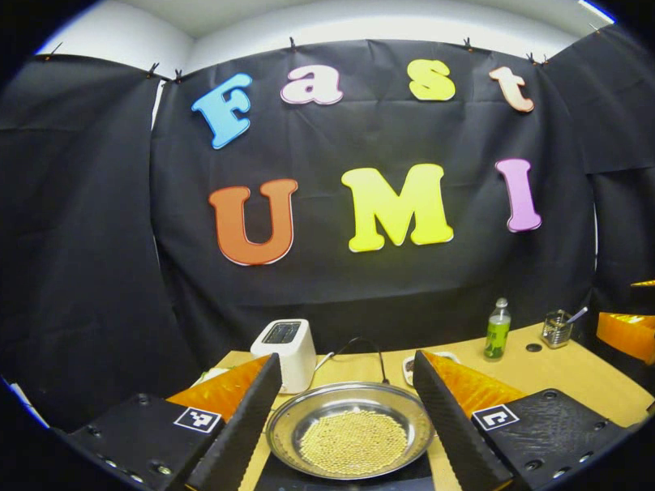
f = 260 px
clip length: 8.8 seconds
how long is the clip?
8.8 seconds

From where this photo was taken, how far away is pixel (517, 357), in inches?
20.7 inches

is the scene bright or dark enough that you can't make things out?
bright

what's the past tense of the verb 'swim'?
swam

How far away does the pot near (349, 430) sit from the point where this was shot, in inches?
14.8 inches

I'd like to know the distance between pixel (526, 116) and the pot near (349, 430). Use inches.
53.6 inches

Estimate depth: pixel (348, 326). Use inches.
32.6 inches

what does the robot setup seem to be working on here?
handling food in a pan

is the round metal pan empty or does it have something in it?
has something in it

